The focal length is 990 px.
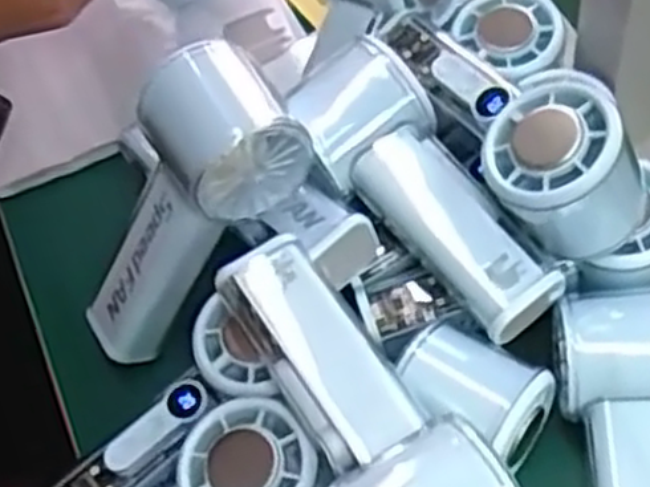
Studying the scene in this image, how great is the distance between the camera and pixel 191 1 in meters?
0.610

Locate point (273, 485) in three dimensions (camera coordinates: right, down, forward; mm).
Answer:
(-20, 95, 388)

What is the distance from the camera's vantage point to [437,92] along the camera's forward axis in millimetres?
461

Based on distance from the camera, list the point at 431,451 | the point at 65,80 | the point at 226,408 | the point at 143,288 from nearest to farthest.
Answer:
the point at 431,451, the point at 226,408, the point at 143,288, the point at 65,80

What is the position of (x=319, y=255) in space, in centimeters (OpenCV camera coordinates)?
(-0.2, 0.5, 43.0)

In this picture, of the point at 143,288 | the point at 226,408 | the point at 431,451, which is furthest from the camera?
the point at 143,288

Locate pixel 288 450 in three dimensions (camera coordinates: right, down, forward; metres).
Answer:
(-0.015, 0.084, 0.403)

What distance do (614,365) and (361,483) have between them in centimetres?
12.5

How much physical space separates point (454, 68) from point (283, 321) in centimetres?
14.5

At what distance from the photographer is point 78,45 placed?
588 millimetres

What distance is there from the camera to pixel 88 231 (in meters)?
0.581

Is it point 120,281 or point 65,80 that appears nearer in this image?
point 120,281

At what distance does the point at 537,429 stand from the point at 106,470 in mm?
187

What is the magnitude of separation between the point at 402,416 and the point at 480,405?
0.045 metres

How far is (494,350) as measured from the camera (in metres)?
0.421

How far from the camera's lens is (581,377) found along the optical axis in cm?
41.2

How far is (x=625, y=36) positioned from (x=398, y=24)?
0.108 metres

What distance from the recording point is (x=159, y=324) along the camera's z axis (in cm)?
47.2

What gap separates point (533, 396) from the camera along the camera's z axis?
1.332ft

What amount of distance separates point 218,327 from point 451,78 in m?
0.152

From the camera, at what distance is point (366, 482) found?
35.7cm

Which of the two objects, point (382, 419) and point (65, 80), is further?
point (65, 80)

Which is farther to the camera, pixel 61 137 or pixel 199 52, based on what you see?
pixel 61 137
